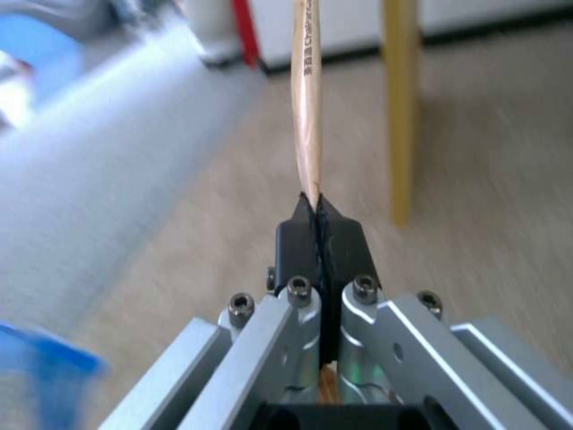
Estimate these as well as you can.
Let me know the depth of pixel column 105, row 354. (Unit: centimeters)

52.3 cm

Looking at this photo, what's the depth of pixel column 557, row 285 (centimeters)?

37.6 cm

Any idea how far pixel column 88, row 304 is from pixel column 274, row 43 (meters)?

0.924 m

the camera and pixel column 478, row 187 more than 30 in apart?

No

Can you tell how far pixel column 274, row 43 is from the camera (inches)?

45.4 in

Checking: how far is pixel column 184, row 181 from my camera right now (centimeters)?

88.2 cm

